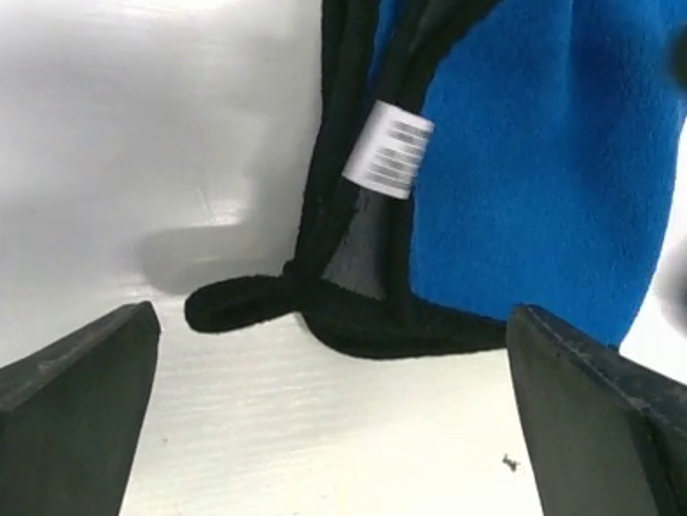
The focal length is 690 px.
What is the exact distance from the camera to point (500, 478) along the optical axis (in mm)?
282

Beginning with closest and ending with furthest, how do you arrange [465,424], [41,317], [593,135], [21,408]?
[21,408] < [41,317] < [593,135] < [465,424]

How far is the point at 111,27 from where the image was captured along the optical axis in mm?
162

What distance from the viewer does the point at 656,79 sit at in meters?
0.21

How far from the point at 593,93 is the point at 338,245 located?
0.10 meters

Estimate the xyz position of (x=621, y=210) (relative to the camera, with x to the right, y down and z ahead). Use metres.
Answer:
(0.097, -0.017, 0.236)

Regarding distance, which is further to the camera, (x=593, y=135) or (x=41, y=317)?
(x=593, y=135)

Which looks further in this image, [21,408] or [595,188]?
[595,188]

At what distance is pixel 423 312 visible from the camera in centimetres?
21.1

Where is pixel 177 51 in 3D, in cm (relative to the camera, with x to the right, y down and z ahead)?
(-4.2, -5.2, 17.1)

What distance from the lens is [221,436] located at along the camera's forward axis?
210 millimetres

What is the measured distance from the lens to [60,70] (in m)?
0.16

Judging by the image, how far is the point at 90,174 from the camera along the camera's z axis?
6.66 inches

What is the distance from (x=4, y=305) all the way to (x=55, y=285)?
12 millimetres

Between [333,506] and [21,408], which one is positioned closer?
[21,408]

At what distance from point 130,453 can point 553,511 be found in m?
0.08

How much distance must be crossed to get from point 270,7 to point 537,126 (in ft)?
0.30

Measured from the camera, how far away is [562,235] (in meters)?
0.23

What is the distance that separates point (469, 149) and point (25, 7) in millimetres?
122

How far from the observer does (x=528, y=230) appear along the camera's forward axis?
224 mm

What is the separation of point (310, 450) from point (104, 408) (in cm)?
11.7

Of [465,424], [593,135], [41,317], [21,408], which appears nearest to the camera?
[21,408]

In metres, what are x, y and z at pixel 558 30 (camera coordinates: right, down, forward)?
(0.063, -0.066, 0.196)
